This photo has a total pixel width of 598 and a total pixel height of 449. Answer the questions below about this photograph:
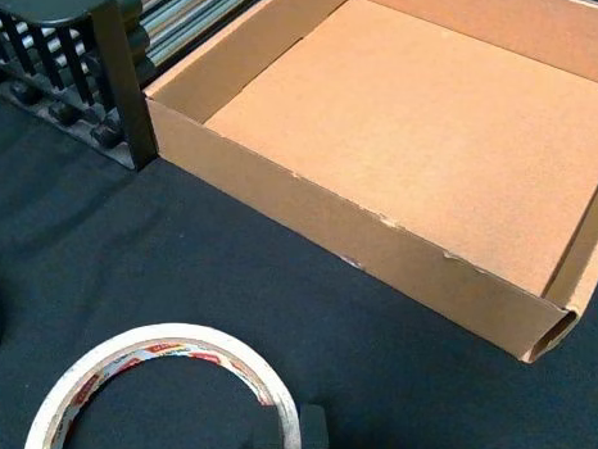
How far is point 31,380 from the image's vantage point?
18.5 centimetres

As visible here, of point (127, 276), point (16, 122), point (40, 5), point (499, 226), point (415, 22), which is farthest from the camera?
point (415, 22)

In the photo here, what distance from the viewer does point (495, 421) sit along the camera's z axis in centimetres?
18.1

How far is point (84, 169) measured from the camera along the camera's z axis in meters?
0.255

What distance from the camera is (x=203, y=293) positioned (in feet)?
0.694

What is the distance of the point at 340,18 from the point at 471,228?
182 millimetres

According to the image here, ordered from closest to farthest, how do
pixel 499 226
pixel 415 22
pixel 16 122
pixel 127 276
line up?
pixel 127 276 → pixel 499 226 → pixel 16 122 → pixel 415 22

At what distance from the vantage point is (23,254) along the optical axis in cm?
22.2

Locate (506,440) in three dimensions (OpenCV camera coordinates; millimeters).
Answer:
(74, 77, 177)

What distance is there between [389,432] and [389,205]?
0.351 ft

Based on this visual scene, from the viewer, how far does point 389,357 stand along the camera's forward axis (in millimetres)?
196

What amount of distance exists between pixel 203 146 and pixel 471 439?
16.2 cm

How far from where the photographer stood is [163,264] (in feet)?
0.722

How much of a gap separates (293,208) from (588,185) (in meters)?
0.148

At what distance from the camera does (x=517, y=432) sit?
179mm

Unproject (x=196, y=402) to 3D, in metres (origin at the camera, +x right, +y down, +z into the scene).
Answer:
(-0.038, 0.066, 0.182)

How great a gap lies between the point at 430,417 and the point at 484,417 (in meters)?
0.020

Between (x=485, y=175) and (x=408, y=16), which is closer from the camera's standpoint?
(x=485, y=175)

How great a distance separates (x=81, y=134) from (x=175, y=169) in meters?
0.056

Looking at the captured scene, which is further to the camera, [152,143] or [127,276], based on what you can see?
[152,143]

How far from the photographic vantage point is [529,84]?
0.998 feet

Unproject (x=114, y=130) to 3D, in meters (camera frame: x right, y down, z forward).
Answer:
(-0.088, -0.045, 0.240)

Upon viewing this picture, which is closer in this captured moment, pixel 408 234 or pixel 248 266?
pixel 408 234
